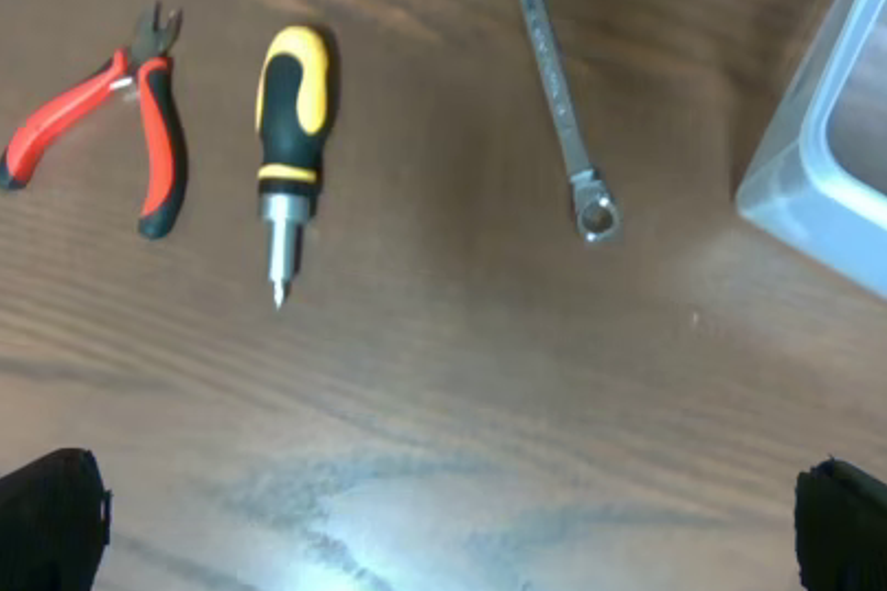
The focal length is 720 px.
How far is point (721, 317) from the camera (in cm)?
31.1
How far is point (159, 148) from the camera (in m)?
0.318
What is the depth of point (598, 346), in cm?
31.0
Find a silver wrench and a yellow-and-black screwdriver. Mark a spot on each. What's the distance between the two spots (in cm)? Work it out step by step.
Silver wrench: pixel (596, 209), depth ≈ 31.8 cm
Yellow-and-black screwdriver: pixel (295, 102), depth ≈ 30.2 cm
Offset in the image plane ≈ 13.8 cm
Depth offset = 31.8 − 30.2 = 1.6 cm
Total distance = √(offset in the image plane² + depth offset²) = √(13.8² + 1.6²) = 13.9 cm
